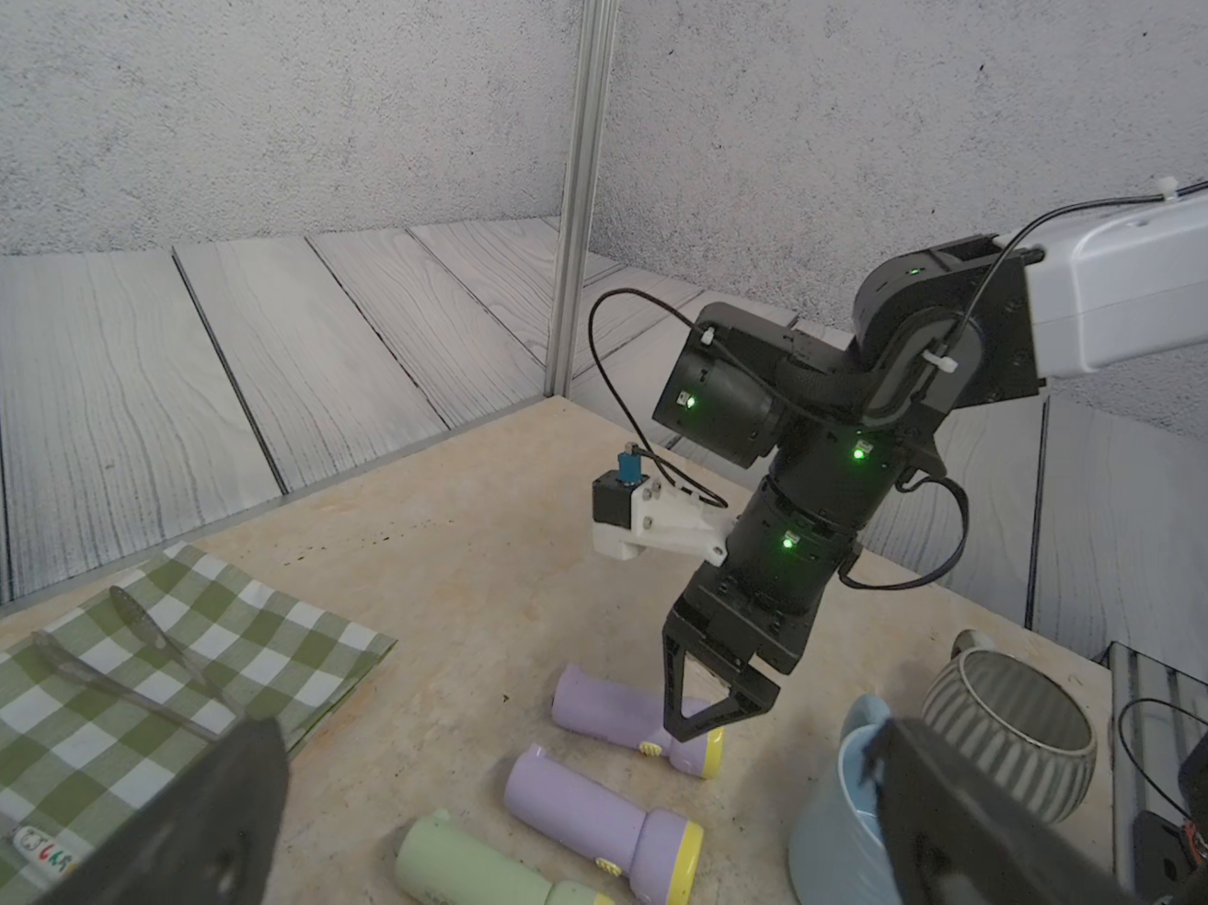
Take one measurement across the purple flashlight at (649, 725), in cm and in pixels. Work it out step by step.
Physical size ≈ 12.0 cm
Opposite edges: (555, 691), (721, 751)
Size in pixels = √((721 - 555)² + (751 - 691)²) = 177 px
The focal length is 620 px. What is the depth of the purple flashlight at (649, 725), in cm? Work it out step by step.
Distance = focal length · physical size / size in pixels = 620 · 12.0 / 177 = 42.0 cm
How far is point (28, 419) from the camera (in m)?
0.46
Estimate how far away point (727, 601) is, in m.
0.32
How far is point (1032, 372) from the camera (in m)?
0.26
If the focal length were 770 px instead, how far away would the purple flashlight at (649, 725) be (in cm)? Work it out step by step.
Distance = focal length · physical size / size in pixels = 770 · 12.0 / 177 = 52.2 cm
